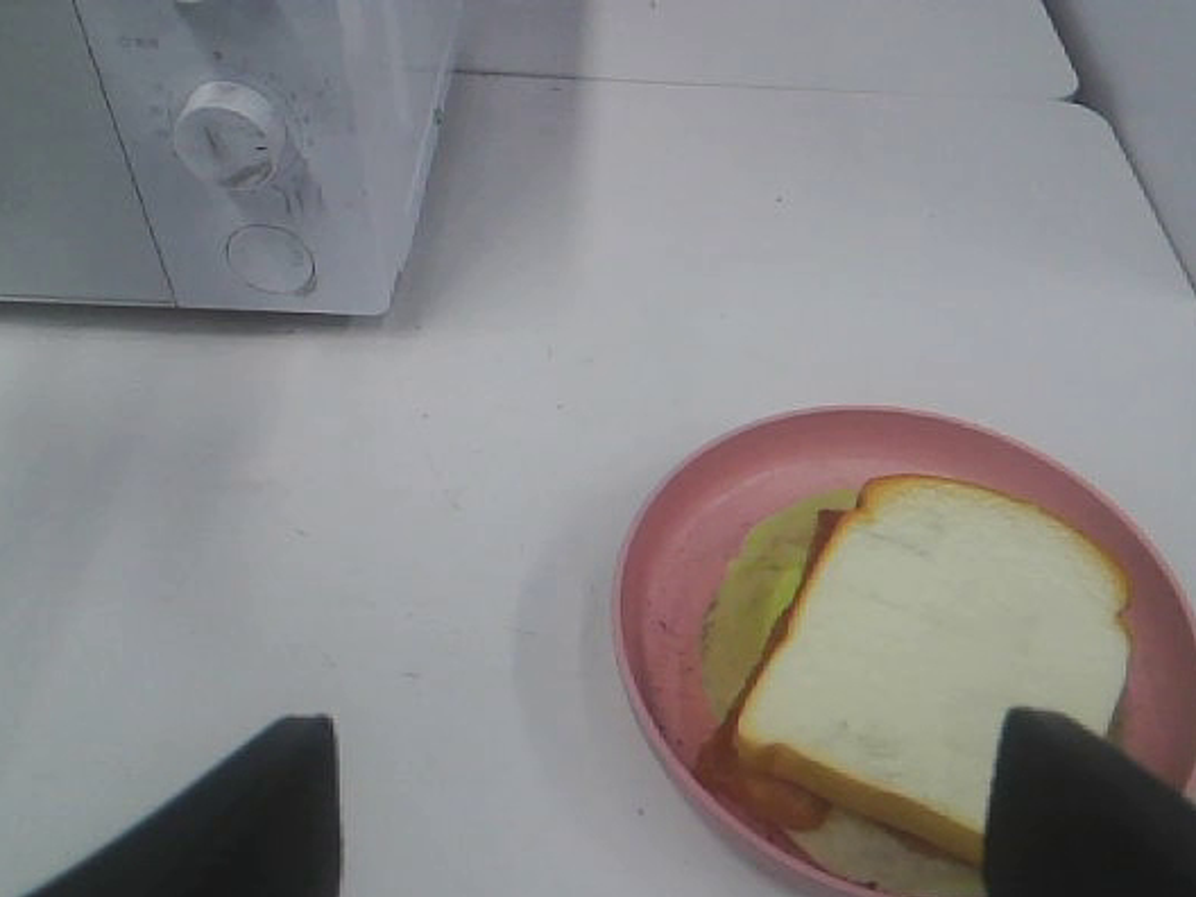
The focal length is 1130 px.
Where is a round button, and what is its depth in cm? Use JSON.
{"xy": [270, 259], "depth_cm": 48.6}
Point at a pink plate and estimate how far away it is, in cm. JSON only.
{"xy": [784, 458], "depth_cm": 46.1}
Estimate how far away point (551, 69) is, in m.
0.69
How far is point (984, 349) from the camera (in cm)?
54.2
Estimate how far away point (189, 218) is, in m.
0.47
